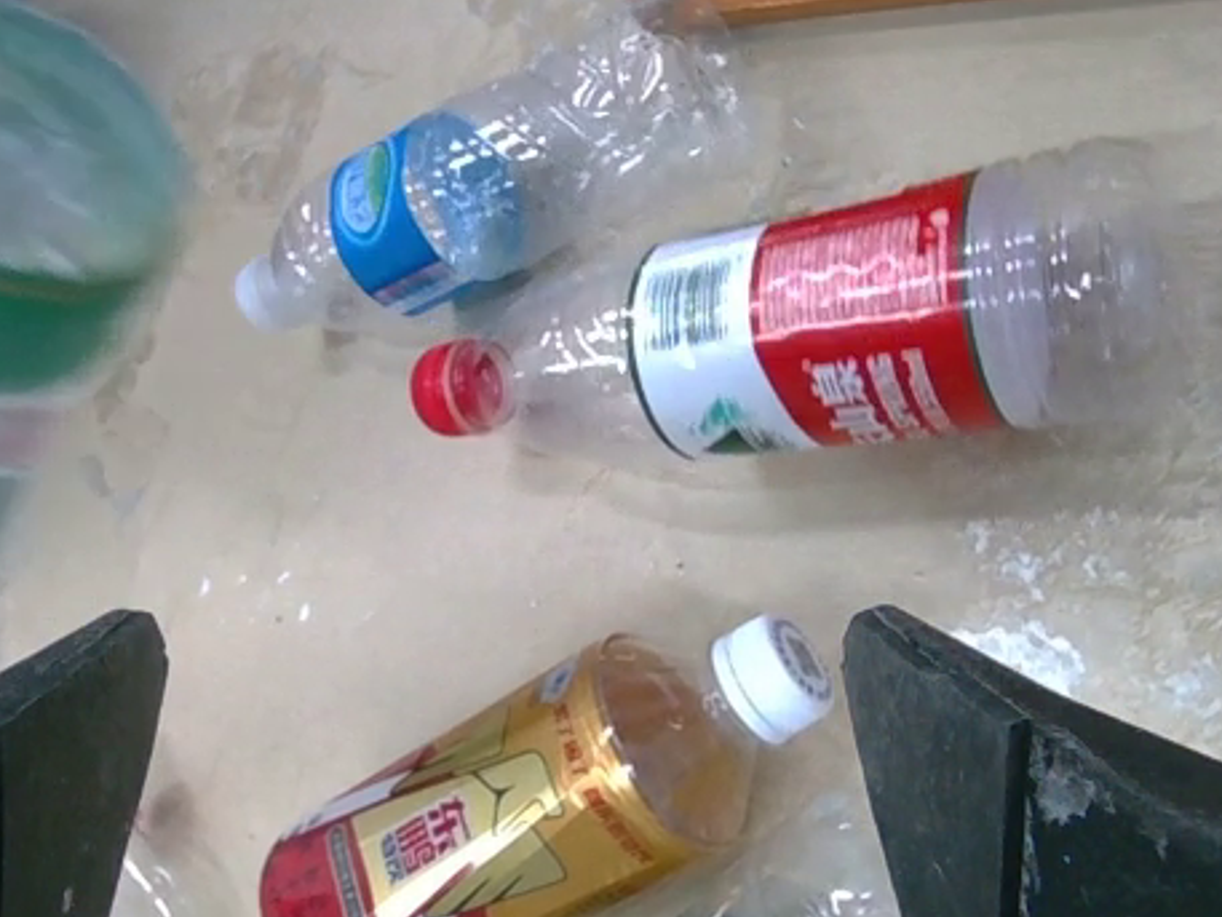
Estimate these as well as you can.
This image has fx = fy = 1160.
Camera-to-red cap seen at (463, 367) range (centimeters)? 37.7
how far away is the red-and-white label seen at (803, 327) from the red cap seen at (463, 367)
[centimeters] 13.1
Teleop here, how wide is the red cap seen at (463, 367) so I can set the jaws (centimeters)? 3.3
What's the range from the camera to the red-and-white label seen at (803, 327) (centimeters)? 27.7
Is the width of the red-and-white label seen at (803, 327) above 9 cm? no
